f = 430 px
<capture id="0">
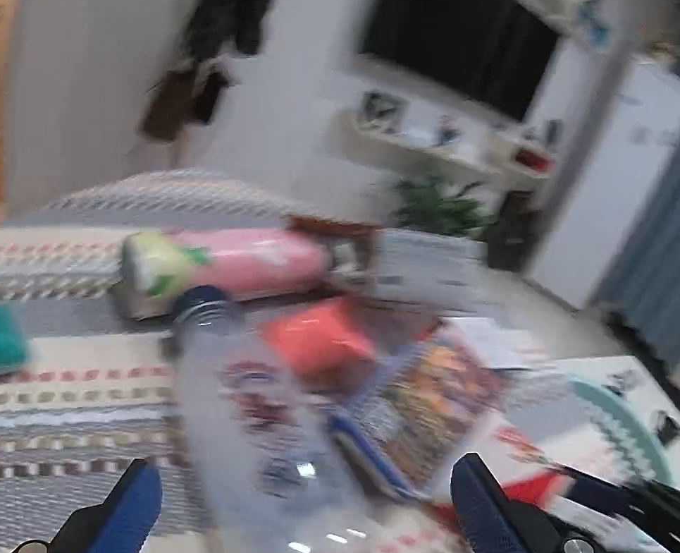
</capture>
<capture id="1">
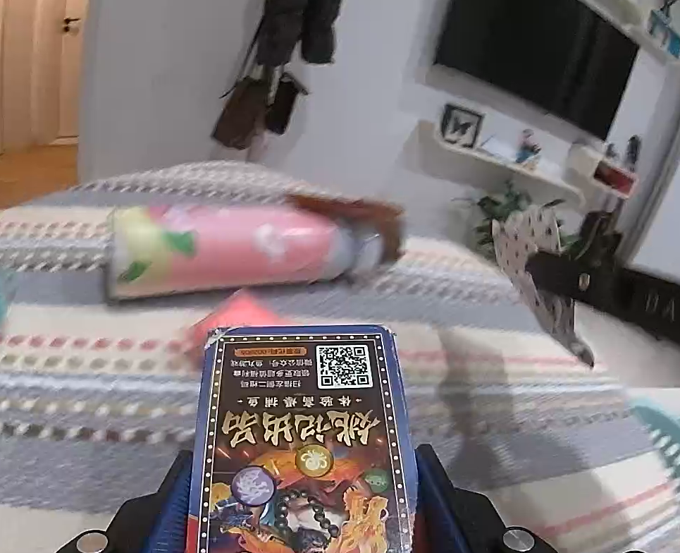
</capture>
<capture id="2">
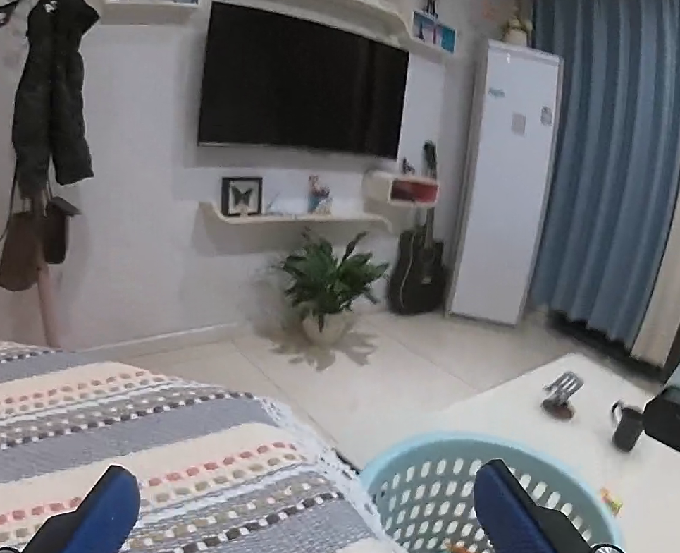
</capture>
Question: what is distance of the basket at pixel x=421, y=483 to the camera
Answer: 42.3 cm.

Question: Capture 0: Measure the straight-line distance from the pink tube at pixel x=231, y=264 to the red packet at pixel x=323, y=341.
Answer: 7.5 cm.

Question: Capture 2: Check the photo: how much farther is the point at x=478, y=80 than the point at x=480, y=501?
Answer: 231.6 cm.

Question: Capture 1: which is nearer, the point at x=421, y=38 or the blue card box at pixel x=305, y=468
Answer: The blue card box at pixel x=305, y=468.

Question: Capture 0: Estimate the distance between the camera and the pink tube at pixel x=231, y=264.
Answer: 25.6 cm.

